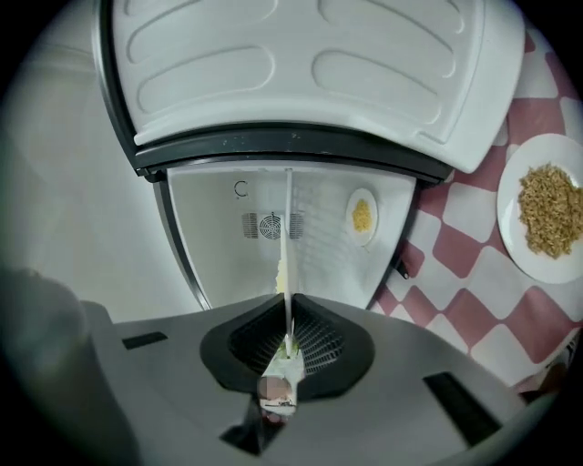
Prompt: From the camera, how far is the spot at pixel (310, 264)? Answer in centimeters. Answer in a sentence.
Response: Measured from the camera, the spot at pixel (310, 264) is 51.7 cm away.

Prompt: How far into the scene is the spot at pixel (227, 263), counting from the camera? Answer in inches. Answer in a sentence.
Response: The camera is separated from the spot at pixel (227, 263) by 15.3 in.

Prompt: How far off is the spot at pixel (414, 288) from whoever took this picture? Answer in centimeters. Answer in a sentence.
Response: From where the picture was taken, the spot at pixel (414, 288) is about 22.6 cm away.

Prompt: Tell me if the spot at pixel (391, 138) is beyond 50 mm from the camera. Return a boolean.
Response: True

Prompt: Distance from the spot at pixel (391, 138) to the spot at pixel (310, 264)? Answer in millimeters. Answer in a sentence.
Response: The Euclidean distance from the spot at pixel (310, 264) to the spot at pixel (391, 138) measures 471 mm.

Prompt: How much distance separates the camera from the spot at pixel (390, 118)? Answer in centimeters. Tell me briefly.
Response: The spot at pixel (390, 118) sits 8.5 cm from the camera.

